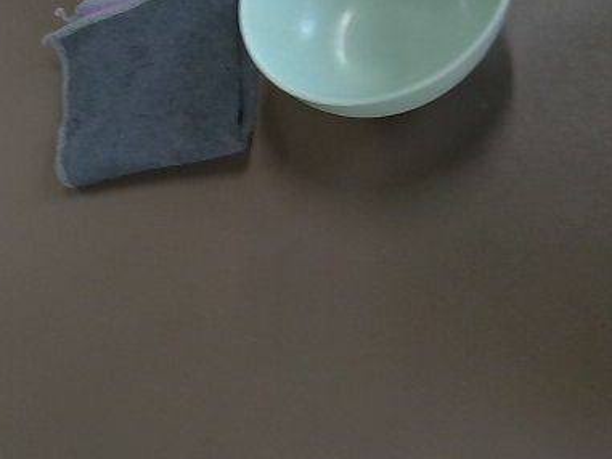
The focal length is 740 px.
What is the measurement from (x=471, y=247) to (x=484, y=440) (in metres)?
0.080

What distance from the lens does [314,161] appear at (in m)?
0.366

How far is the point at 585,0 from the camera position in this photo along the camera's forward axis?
357 mm

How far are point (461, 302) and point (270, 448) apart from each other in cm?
10.6

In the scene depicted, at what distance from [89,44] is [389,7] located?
0.617 ft

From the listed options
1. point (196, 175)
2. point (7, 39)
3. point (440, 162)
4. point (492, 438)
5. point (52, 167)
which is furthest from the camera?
point (7, 39)

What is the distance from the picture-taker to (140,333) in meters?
0.379

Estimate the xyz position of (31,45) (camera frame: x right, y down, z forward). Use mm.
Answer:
(-175, -118, 464)

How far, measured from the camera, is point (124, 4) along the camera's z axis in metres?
0.450

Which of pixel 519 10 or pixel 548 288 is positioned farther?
pixel 519 10

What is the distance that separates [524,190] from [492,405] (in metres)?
0.094

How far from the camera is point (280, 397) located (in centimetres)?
33.6

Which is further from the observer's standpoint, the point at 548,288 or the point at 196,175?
the point at 196,175

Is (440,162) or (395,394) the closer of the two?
(395,394)

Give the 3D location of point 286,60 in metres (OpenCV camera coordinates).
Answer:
(-0.009, -0.083, 0.361)

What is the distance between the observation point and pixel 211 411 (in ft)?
1.150

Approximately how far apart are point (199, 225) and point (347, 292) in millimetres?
93

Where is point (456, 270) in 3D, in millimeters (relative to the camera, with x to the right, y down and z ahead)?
(64, 18, 322)

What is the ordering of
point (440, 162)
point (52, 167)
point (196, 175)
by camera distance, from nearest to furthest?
point (440, 162)
point (196, 175)
point (52, 167)

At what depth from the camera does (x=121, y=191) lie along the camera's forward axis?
41.3 centimetres

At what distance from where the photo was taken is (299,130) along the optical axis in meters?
0.376

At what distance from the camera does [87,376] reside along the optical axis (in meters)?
0.381

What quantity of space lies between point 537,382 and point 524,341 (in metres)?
0.017
